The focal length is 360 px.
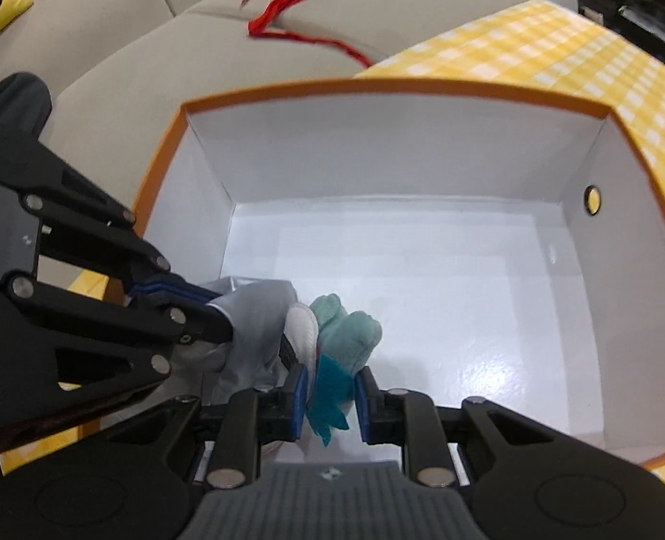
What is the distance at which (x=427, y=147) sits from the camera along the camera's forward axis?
23.1cm

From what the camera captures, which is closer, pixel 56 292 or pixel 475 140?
pixel 56 292

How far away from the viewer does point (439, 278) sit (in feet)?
0.815

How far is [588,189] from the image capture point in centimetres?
21.6

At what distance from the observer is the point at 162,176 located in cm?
19.1

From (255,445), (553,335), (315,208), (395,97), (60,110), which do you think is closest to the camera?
(255,445)

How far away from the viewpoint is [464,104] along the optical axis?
19.4 cm

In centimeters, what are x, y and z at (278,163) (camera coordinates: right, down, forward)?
(-4.0, -7.9, 25.6)

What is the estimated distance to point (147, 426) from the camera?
0.077 metres

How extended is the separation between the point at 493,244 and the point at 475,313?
59mm

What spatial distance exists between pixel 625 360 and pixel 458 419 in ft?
0.586

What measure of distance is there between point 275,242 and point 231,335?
0.135m

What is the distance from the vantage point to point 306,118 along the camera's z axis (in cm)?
21.7

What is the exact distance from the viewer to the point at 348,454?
0.201 m

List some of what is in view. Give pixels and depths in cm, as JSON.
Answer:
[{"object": "toy", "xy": [348, 331], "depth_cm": 13.6}, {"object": "box", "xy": [385, 149], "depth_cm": 23.8}, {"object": "cloth", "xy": [256, 322], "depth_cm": 16.7}]

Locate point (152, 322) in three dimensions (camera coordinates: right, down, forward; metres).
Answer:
(-0.060, 0.017, 0.109)

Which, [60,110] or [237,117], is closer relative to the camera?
[237,117]

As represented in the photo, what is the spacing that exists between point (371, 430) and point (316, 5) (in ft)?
2.075
